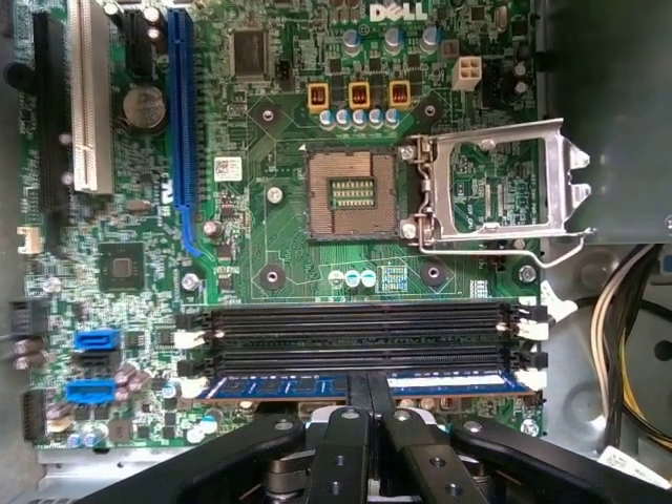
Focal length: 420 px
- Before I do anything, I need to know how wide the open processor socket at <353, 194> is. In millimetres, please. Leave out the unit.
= 40
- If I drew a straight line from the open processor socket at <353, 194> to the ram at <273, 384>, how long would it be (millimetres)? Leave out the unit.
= 92
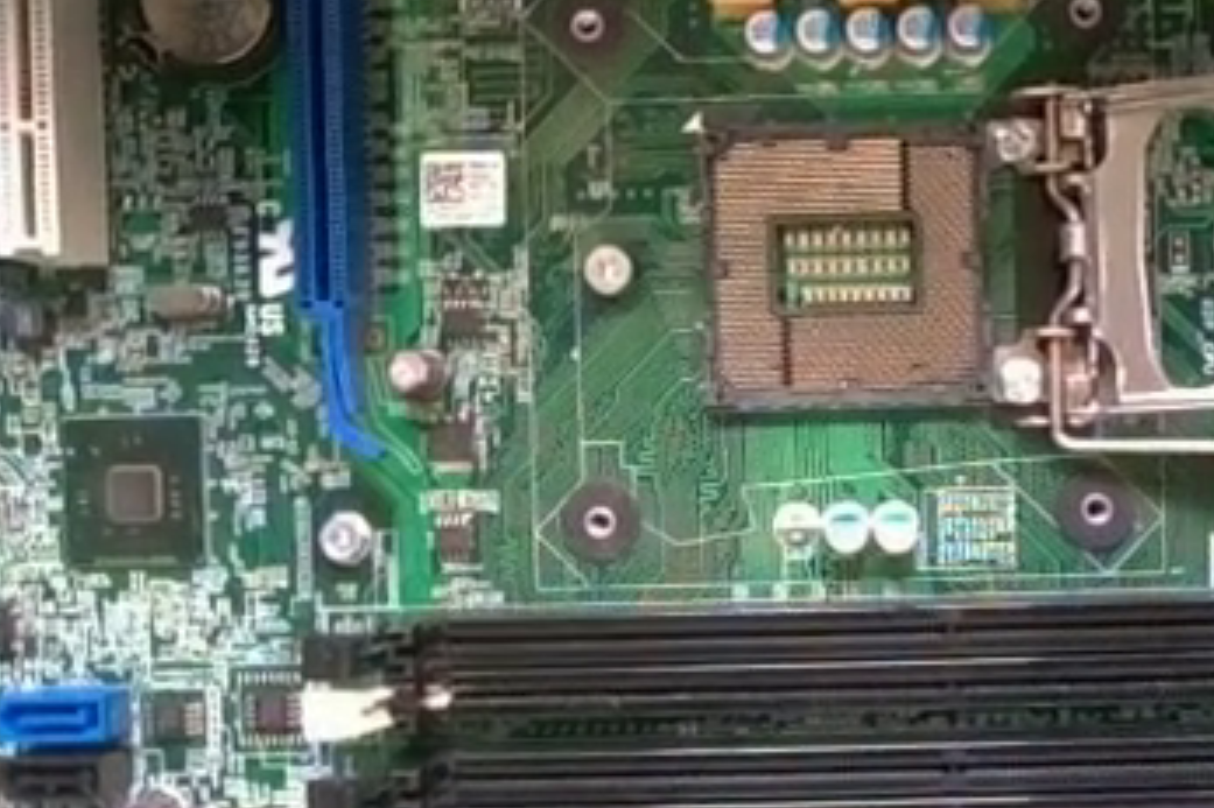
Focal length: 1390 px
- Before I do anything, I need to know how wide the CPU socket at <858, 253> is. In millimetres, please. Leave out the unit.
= 40
